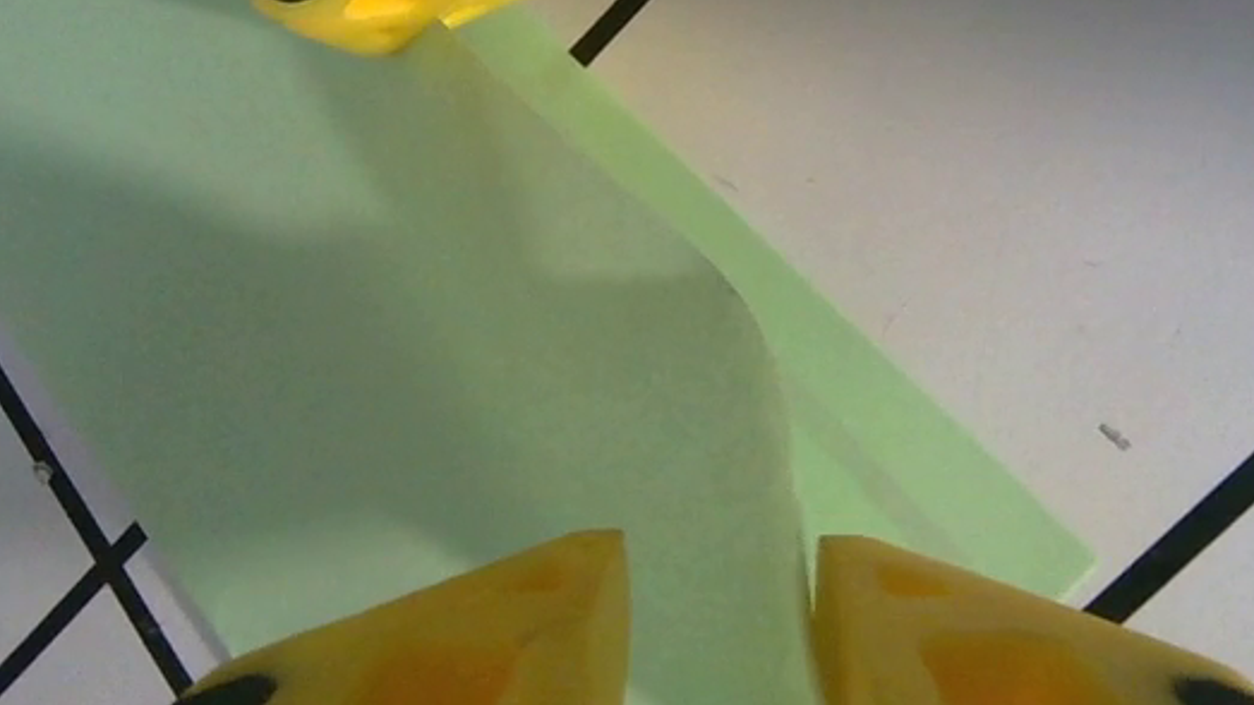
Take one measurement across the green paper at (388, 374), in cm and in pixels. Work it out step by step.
Real size ≈ 10.1 cm
Edge pixels: (185, 588), (632, 120)
Size in the image = √((632 - 185)² + (588 - 120)²) = 647 px
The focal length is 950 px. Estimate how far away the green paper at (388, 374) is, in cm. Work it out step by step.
Distance from the camera = focal length · real size / size in the image = 950 · 10.1 / 647 = 14.8 cm
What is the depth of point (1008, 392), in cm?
11.7
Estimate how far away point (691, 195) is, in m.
0.132
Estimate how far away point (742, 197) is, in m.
0.130
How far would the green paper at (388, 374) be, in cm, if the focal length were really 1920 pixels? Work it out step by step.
Distance from the camera = focal length · real size / size in the image = 1920 · 10.1 / 647 = 30.0 cm
